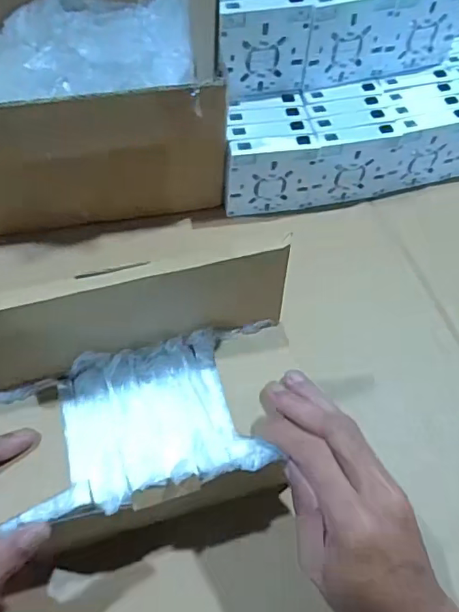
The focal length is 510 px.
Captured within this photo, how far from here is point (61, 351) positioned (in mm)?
337

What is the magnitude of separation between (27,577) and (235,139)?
0.396 meters

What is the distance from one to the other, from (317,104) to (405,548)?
0.410m

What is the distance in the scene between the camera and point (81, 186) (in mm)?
482

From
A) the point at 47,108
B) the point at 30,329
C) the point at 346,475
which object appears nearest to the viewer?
the point at 346,475

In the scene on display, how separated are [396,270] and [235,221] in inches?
7.04

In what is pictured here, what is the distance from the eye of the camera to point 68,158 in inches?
17.88

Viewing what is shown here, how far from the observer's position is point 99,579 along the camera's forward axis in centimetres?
36.2

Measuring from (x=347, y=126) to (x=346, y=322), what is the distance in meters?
0.203

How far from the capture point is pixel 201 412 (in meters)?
0.324

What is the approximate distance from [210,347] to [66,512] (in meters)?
0.131

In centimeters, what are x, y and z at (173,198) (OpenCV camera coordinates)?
(-5.8, -11.0, 51.3)

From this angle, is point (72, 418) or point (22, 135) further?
point (22, 135)

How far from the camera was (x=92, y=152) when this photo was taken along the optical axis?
45.2 cm

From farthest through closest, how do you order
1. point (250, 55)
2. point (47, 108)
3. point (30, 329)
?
point (250, 55) > point (47, 108) > point (30, 329)

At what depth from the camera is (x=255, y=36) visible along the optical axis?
0.462 meters

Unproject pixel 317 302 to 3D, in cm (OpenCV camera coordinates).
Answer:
(9.9, -0.4, 56.7)

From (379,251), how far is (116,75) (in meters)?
0.322

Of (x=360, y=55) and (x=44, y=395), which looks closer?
(x=44, y=395)

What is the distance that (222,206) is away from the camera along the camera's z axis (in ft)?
1.774

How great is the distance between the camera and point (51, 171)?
46.3 centimetres

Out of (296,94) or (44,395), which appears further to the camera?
(296,94)

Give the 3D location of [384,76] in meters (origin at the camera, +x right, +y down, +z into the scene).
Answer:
(0.165, -0.245, 0.537)
